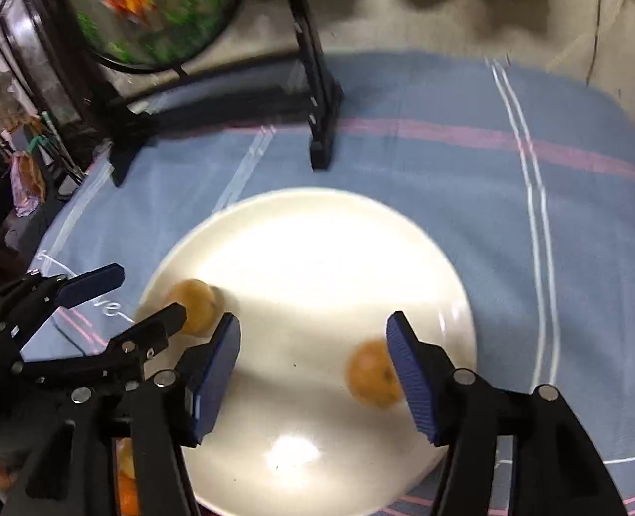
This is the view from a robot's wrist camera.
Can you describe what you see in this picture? Black gripper fingers reach over a pale round plate with two small, round, orange-brown items on it, and a dark stand with a round decorated panel is behind it.
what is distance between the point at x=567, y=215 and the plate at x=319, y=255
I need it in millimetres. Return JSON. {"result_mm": 223}
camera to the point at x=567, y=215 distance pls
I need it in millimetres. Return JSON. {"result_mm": 197}
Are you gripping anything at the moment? No, my gripper fingers are open and nothing is held between them.
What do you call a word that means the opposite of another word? It's called an antonym.
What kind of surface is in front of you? It's a surface covered with blue fabric that has white and pink stripes.
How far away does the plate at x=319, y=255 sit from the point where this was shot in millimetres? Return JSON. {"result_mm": 242}
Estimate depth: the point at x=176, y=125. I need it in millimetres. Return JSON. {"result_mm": 377}
